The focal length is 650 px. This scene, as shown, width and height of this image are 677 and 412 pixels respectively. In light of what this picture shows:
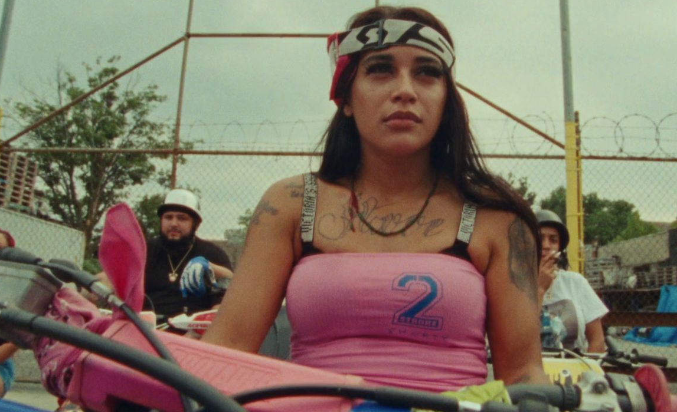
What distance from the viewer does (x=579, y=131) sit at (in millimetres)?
6267

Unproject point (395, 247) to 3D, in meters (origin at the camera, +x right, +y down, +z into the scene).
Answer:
(0.14, 0.10, 1.60)

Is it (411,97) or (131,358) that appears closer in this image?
(131,358)

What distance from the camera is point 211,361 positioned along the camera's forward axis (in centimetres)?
88

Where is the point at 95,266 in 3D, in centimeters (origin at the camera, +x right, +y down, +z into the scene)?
(-967, 241, 2667)

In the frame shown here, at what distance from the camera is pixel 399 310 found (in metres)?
1.41

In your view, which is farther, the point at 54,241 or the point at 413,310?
the point at 54,241

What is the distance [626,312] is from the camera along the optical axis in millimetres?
6514

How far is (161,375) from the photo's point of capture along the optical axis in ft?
2.54

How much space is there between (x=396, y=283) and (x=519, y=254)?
38 cm

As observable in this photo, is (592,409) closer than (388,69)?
Yes

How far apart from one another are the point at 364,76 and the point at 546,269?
2.95 metres

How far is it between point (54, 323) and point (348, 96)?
1209 mm

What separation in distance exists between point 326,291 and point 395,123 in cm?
47

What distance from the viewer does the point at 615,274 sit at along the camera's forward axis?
2914 cm

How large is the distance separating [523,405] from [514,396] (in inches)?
2.9

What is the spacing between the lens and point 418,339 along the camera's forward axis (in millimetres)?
1420

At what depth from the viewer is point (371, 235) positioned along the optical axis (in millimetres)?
1651

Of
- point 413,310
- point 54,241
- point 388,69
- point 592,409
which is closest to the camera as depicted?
point 592,409

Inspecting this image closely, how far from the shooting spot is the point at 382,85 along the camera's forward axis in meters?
1.67

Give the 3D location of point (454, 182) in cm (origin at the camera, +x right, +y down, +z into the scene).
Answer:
(33, -7, 182)

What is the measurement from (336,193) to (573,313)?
130 inches

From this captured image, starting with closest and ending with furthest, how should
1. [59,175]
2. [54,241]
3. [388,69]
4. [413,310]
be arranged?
[413,310] → [388,69] → [54,241] → [59,175]
